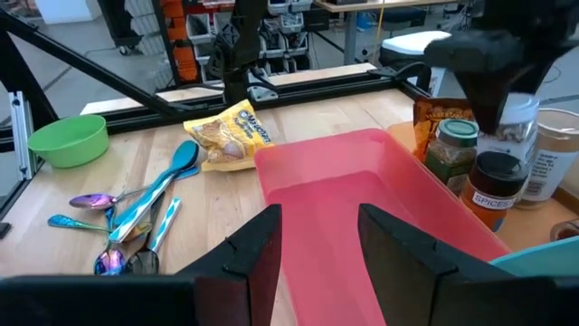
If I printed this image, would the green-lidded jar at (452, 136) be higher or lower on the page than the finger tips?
higher
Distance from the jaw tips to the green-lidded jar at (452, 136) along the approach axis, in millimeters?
211 mm
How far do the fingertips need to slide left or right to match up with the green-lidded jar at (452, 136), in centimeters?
right by 16.4 cm
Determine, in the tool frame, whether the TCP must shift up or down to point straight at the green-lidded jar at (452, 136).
down
